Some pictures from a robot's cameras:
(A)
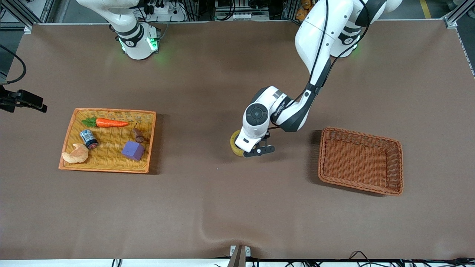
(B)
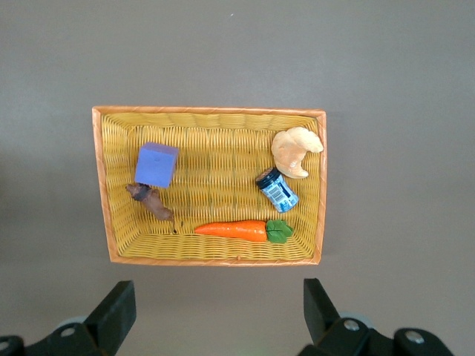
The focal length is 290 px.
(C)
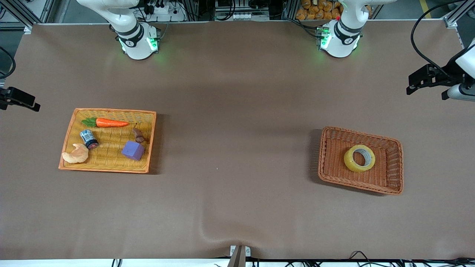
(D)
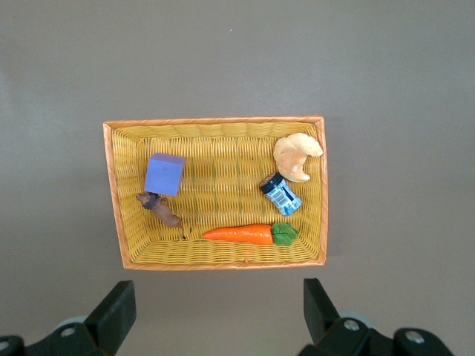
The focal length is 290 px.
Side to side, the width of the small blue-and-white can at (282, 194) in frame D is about 44 millimeters.
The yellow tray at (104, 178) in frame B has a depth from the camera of 496 millimeters.
